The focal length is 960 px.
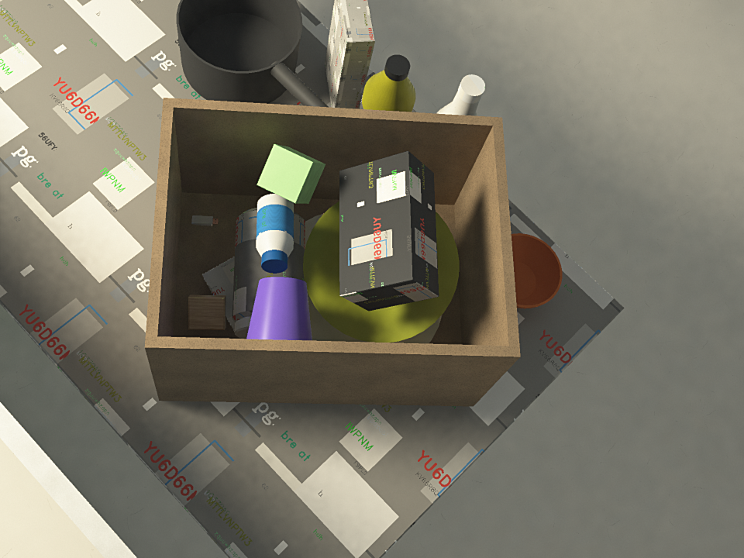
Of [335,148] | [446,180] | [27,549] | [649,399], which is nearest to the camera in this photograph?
[335,148]

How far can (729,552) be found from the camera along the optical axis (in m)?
2.108

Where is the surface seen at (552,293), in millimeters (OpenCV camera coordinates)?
(241, 19, 1284)

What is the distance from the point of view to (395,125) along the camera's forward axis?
3.772 feet

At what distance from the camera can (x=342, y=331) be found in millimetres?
1166

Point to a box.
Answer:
(387, 232)

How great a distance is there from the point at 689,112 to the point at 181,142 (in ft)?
5.710

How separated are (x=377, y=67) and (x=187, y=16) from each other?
1.142m

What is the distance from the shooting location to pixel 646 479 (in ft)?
7.036

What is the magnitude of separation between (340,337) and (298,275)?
0.423ft

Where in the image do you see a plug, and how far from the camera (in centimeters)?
[204, 220], 128.4 centimeters

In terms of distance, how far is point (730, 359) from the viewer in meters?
2.281

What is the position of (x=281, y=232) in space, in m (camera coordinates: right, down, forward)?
(-0.103, -0.054, 1.103)

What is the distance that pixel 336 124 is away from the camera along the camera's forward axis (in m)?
1.144

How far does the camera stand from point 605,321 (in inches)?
52.02

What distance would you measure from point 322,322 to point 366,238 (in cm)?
20.0

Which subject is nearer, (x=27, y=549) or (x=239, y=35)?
(x=239, y=35)

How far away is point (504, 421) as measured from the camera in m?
1.249

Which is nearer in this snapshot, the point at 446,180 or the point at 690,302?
the point at 446,180
